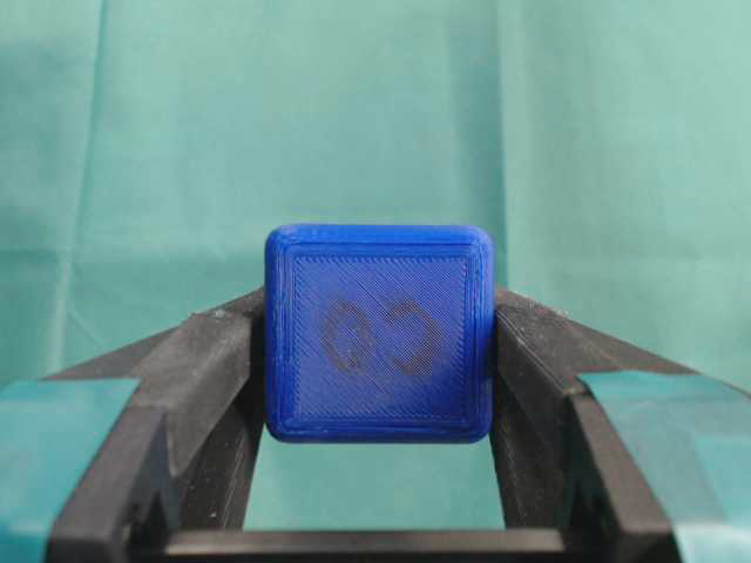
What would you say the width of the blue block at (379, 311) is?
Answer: ~4.2 cm.
